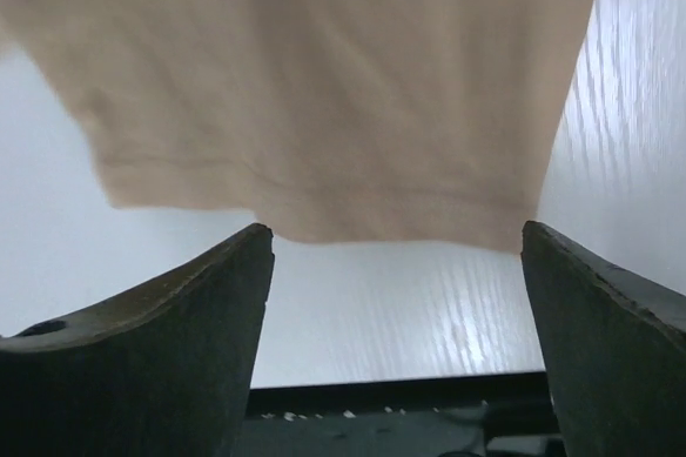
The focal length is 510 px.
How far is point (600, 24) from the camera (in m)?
0.162
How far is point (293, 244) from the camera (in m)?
0.214
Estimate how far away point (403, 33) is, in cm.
17.0
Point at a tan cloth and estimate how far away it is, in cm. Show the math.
Pixel: (302, 51)
Endpoints: (44, 72), (572, 72)
Size in the image = 572 − 44 = 528 px
Real size ≈ 19.5 cm
Depth = focal length × real size / size in the image = 510 × 19.5 / 528 = 18.8 cm
